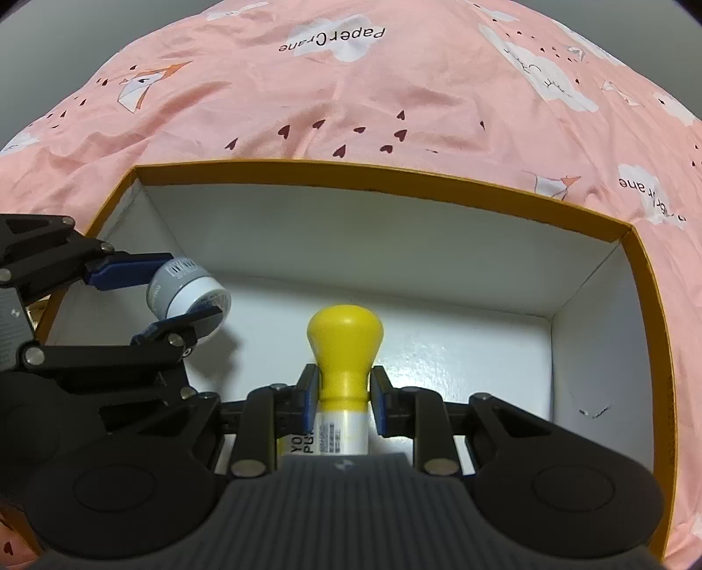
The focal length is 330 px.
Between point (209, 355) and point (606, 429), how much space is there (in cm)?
25.7

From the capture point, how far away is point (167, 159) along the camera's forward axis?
0.833 feet

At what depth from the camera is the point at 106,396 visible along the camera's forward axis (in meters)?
0.08

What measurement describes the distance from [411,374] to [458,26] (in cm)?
46.6

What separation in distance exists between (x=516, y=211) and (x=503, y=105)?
0.28 metres

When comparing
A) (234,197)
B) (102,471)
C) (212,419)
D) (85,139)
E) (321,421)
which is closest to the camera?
(102,471)

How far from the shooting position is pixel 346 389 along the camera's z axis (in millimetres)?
123

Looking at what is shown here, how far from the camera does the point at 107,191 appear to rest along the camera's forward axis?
0.837ft

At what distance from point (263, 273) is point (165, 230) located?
80 millimetres

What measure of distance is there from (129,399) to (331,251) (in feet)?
0.49

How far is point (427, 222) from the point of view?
0.555ft

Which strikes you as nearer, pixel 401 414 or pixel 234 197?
pixel 401 414

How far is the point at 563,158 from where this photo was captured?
294 millimetres

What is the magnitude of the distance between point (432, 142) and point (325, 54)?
24.2cm

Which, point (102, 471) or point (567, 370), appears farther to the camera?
point (567, 370)

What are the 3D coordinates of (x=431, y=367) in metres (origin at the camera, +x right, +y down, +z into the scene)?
(0.057, 0.048, 0.214)

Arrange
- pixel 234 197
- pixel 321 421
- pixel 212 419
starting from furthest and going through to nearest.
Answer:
1. pixel 234 197
2. pixel 321 421
3. pixel 212 419

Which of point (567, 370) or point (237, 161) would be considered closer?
point (237, 161)

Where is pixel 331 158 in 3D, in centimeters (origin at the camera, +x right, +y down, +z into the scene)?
(-1.3, -11.0, 24.8)

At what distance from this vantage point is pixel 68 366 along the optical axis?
0.07 m

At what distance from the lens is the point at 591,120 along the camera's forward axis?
1.149 ft

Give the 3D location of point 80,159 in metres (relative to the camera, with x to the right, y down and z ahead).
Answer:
(-0.301, -0.155, 0.255)

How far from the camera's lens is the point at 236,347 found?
222mm
